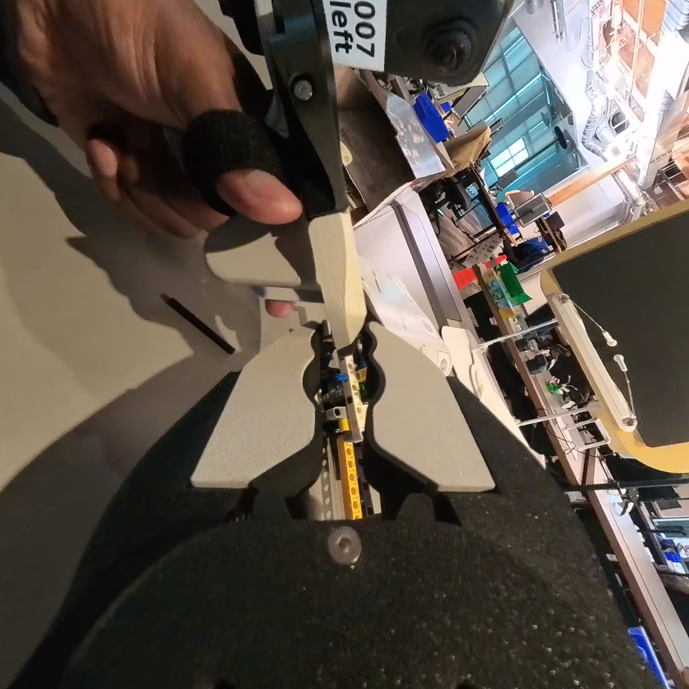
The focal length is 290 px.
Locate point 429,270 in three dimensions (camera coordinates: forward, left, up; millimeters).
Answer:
(548, -161, 141)

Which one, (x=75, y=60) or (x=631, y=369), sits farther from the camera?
(x=631, y=369)

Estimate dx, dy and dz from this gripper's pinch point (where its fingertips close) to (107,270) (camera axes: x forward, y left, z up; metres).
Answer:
(0.011, 0.127, 0.031)

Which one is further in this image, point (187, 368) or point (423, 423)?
point (187, 368)

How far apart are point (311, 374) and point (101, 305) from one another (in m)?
0.13

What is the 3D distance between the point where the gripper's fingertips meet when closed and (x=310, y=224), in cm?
5.5

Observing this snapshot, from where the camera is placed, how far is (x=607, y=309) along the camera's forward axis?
0.43 metres

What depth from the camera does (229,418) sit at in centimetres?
7.8

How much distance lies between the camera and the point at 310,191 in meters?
0.10

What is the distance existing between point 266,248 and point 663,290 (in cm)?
55.6

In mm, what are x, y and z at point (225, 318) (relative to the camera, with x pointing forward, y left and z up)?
(196, 81, 17)

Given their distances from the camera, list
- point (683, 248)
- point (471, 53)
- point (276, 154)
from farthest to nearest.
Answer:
point (683, 248) > point (471, 53) > point (276, 154)

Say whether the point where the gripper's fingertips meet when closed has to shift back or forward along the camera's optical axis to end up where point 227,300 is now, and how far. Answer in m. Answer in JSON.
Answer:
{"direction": "forward", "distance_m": 0.057}

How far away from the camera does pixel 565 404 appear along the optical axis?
1.79 meters

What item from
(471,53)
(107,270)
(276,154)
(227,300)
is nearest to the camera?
(276,154)

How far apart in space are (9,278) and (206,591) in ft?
0.54

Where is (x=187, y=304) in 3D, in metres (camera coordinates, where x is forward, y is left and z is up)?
(0.180, 0.098, 0.025)

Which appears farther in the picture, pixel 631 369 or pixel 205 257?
pixel 631 369

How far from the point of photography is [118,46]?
0.302 ft

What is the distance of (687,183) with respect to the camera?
4.05 meters

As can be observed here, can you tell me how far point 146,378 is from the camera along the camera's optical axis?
14.9 cm

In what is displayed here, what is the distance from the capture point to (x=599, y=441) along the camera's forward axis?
1528 millimetres

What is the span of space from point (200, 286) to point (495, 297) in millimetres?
1657

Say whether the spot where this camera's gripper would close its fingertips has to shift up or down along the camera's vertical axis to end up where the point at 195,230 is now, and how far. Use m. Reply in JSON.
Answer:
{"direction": "up", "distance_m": 0.050}

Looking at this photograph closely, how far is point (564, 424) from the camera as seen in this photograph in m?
1.60

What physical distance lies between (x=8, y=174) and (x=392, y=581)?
22.9 cm

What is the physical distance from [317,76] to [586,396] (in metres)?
2.26
